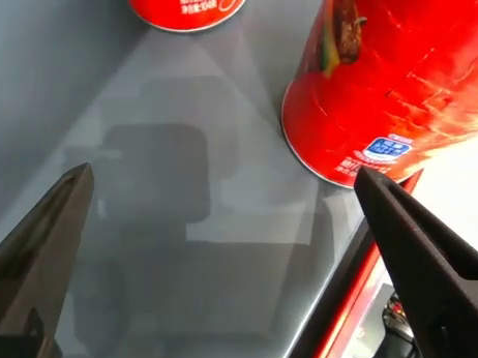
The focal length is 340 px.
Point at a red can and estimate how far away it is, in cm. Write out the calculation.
Location: (179, 16)
Opposite edges: (139, 16), (231, 16)
Size in pixels = 231 - 139 = 92 px
True size ≈ 4.5 cm
Depth = focal length · true size / size in pixels = 340 · 4.5 / 92 = 16.6 cm
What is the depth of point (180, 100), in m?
0.156
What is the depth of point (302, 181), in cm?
14.2
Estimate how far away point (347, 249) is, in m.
0.137
